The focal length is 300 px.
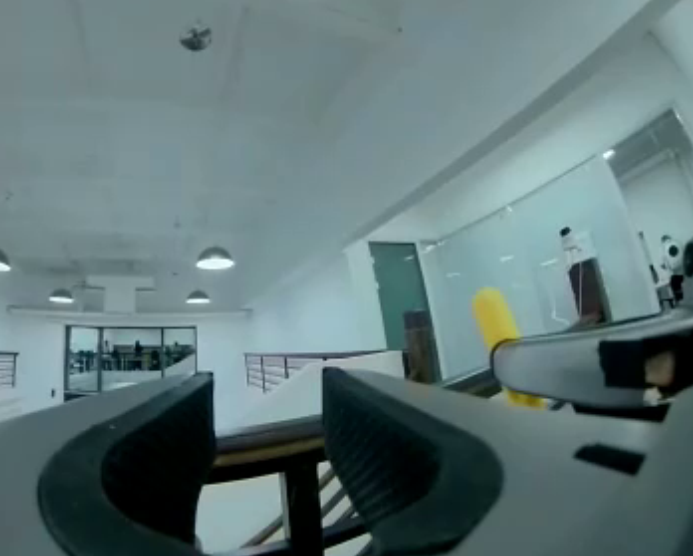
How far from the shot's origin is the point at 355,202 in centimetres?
303.1

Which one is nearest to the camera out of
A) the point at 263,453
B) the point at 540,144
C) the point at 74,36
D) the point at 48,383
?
the point at 263,453

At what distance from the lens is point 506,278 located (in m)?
3.750

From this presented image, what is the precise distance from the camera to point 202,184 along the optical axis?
11.637ft

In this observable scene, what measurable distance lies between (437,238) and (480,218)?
76.5cm

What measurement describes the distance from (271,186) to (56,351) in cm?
565.9

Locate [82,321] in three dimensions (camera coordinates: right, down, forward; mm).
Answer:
(-5455, 1153, 4874)

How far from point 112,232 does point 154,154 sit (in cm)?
200.7

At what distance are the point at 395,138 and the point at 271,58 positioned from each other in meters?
1.310

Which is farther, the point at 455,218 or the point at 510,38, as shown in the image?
the point at 455,218

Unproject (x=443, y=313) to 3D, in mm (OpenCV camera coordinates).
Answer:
(1355, 512, 4316)

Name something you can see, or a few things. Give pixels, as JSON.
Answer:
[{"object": "yellow handle", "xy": [496, 323]}]

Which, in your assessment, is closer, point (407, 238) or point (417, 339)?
point (417, 339)

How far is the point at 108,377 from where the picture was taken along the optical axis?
16.618ft

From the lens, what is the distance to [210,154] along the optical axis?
3.092 meters

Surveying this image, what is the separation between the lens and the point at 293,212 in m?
4.098

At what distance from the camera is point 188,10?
4.869 feet

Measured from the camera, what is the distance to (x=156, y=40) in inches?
63.65
